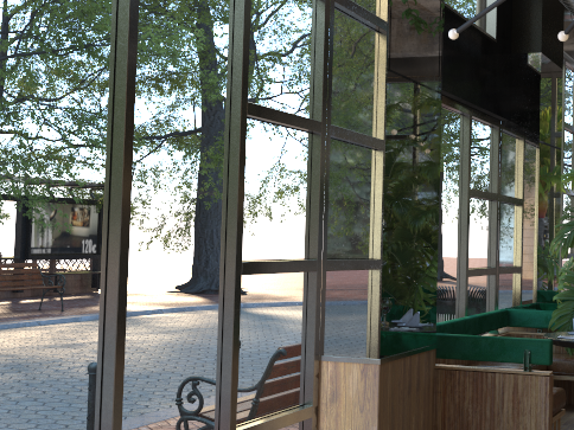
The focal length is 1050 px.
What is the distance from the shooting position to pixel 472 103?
8711 mm

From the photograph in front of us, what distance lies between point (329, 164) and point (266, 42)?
92 cm

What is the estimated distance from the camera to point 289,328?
604 cm

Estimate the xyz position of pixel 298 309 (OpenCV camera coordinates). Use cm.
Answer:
(7, 54, 613)

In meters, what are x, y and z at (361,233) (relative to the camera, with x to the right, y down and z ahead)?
(0.44, 0.11, 6.17)

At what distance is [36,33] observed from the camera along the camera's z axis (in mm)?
4087

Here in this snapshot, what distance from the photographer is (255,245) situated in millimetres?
5655

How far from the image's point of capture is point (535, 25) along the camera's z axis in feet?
32.0

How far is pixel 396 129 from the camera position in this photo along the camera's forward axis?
6.28 m

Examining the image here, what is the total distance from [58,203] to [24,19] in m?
0.71

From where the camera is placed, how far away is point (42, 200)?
13.6 ft

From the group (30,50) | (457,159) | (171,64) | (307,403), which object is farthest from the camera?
(457,159)

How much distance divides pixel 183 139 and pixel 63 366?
4.10ft

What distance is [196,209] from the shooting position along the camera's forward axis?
5.12 m

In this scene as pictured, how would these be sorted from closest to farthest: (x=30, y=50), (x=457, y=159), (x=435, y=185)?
(x=30, y=50) < (x=435, y=185) < (x=457, y=159)

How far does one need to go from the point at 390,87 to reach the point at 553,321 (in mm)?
3952

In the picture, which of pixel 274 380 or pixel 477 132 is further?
pixel 477 132

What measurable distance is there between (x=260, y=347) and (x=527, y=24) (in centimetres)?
535

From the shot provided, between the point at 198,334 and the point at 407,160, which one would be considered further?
the point at 407,160

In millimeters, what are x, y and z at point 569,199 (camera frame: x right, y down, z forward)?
(3629, -195, 13220)

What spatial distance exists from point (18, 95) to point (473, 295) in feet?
19.9

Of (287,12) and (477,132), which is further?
(477,132)

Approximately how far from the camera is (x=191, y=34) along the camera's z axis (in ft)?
16.6
